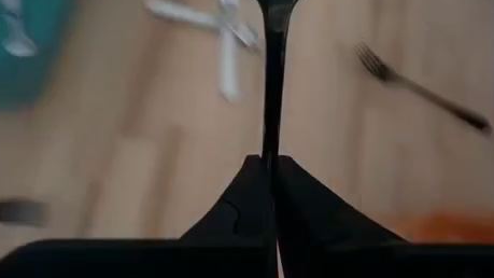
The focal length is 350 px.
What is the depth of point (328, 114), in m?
0.42
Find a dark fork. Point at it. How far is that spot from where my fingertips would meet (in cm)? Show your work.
Where the fingertips would meet: pixel (275, 176), depth: about 11.0 cm
Dark fork: pixel (378, 68), depth: about 44.8 cm
Ahead = object depth - fingertip depth = 44.8 - 11.0 = 33.8 cm
Right of the fingertips: about 16.4 cm
Down from the fingertips: about -8.0 cm
Distance = sqrt(ahead^2 + right^2 + down^2) = sqrt(33.8^2 + 16.4^2 + (-8.0)^2) = 38.4 cm
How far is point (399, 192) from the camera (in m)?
0.41
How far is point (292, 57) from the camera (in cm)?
43.4
